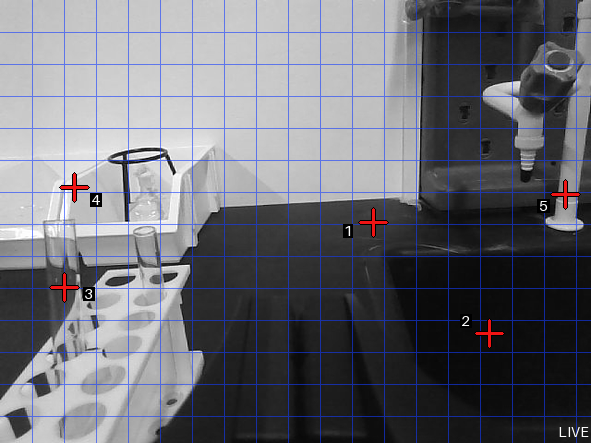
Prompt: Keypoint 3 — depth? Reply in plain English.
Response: I'd say 270 millimetres.

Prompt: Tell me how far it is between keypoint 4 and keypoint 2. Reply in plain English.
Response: Just about 572 millimetres.

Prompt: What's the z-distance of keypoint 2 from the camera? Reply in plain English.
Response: 599 millimetres from the camera.

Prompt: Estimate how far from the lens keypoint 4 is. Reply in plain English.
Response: Its depth is about 605 millimetres.

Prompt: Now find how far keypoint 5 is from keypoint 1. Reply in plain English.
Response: Looks like 249 millimetres.

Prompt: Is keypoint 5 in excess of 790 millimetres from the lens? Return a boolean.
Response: False

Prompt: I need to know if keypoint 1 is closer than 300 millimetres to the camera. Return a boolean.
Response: False

